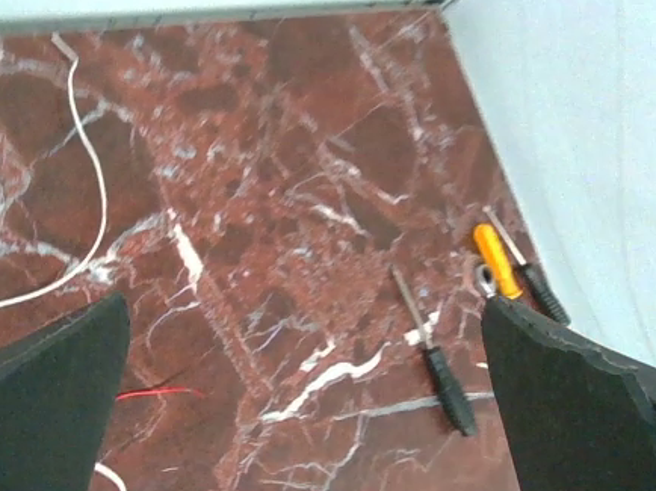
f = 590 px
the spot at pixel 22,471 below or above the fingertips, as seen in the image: below
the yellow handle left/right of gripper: right
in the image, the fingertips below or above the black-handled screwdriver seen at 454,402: above
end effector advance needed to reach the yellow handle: 25.8 centimeters
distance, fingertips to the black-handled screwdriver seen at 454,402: 35.2 centimeters
